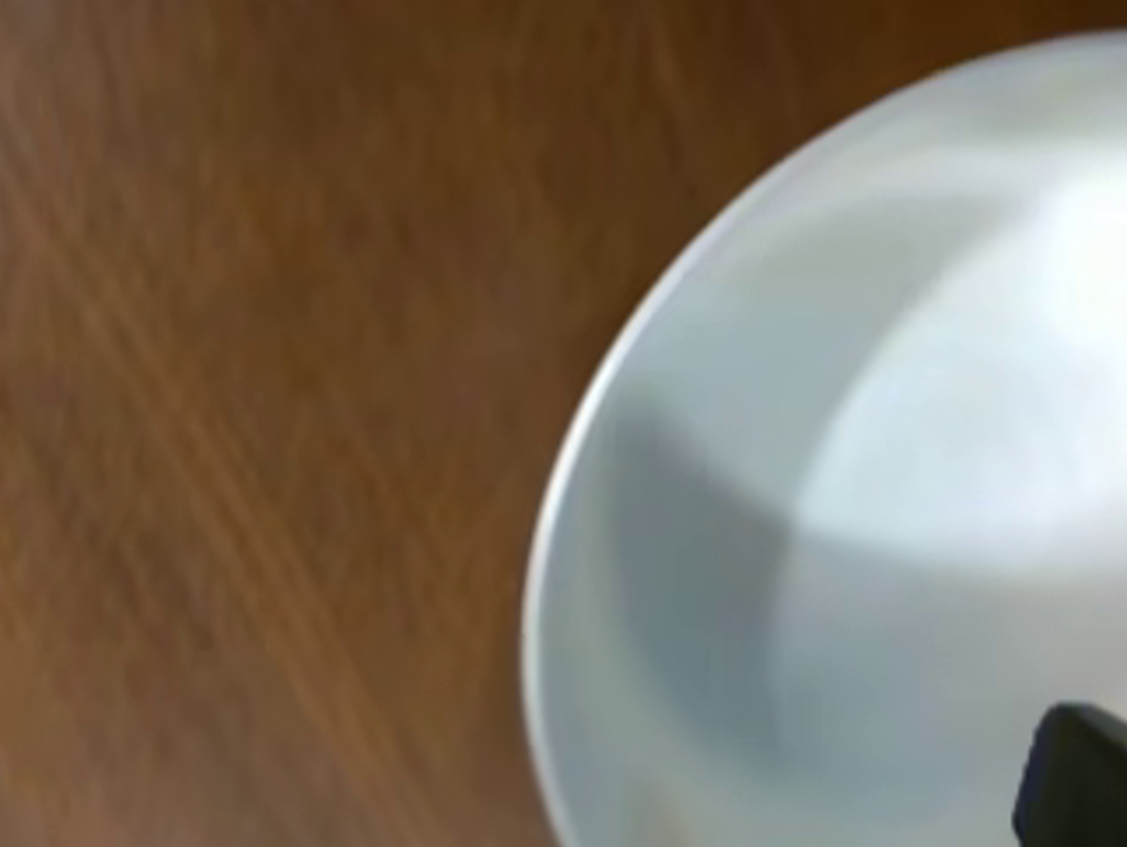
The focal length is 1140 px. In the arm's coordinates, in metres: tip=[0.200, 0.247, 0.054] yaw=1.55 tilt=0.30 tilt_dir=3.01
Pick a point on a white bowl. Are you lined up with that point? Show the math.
White bowl: at (1097, 407)
Where the gripper would land: (474, 531)
Error right in the picture ≈ 0.088 m
Error up in the picture ≈ 0.019 m
Picture right, in the arm's axes = (cos(yaw), sin(yaw)) = (cos(1.55), sin(1.55)) = (0.021, 1.000)
Picture up, in the arm's axes = (-sin(yaw), cos(yaw)) = (-1.000, 0.021)
Move = error right × picture right + error up × picture up = 0.088 × (0.021, 1.000) + 0.019 × (-1.000, 0.021) = (-0.017, 0.088) m
New position = tip + move = (0.200, 0.247) + (-0.017, 0.088) = (0.183, 0.335) m
Length of the move = √((-0.017)² + 0.088²) = 0.090 m
Lined up (within 0.02 m)? 0.090 ≥ 0.02, so no
